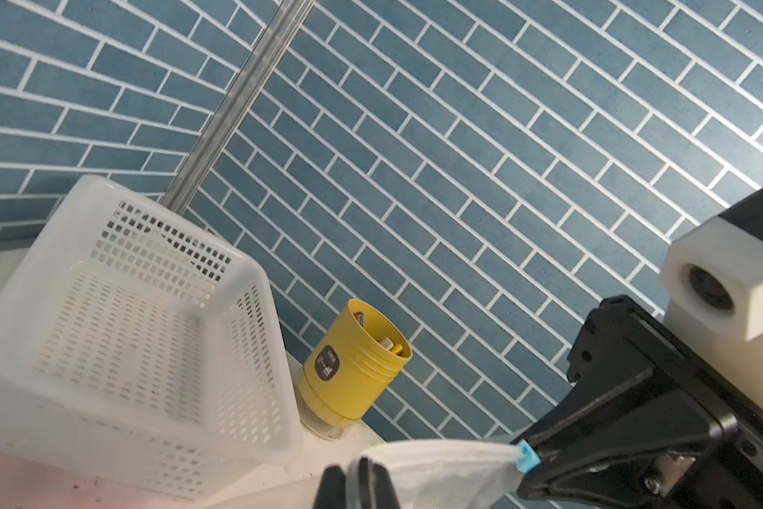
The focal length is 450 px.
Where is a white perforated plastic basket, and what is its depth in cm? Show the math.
Location: (132, 352)
Edges: (117, 479), (182, 218)
Span in the image = √((182 - 117)² + (479 - 218)²) = 269 px
Real span ≈ 31.2 cm
Distance from the camera = focal length × real span / span in the image = 450 × 31.2 / 269 = 52.2 cm
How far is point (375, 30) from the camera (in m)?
0.720
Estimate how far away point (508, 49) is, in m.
0.680
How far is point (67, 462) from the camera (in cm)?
35.7
